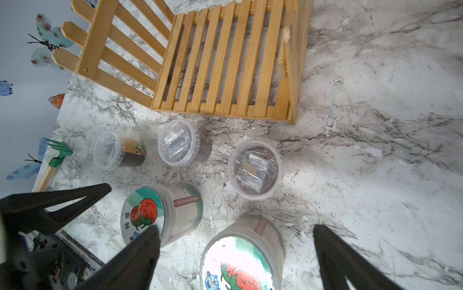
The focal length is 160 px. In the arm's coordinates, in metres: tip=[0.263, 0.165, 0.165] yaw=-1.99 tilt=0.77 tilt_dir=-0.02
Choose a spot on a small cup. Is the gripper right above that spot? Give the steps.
Small cup: pixel (119, 151)
Where the gripper would land: (271, 205)
Gap right in the image ≈ -0.258 m
Gap up in the image ≈ 0.081 m
Image right, in the arm's axes = (cos(yaw), sin(yaw)) = (cos(-1.99), sin(-1.99)) = (-0.407, -0.913)
Image up, in the arm's axes = (-sin(yaw), cos(yaw)) = (0.913, -0.407)
Move = gap right × image right + gap up × image up = -0.258 × (-0.407, -0.913) + 0.081 × (0.913, -0.407) = (0.179, 0.203) m
Goal = tip + move = (0.263, 0.165) + (0.179, 0.203) = (0.442, 0.368) m
Distance to move = √(0.179² + 0.203²) = 0.271 m
Lined up (within 0.02 m)? 0.271 ≥ 0.02, so no
